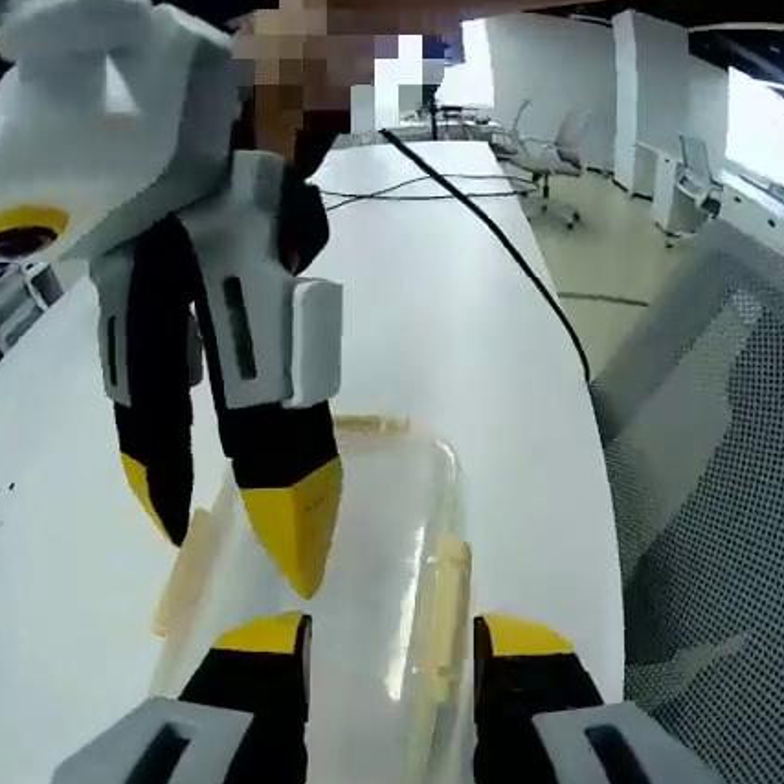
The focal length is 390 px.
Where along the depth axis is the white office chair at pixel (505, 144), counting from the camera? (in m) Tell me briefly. 2.451 metres, roughly.
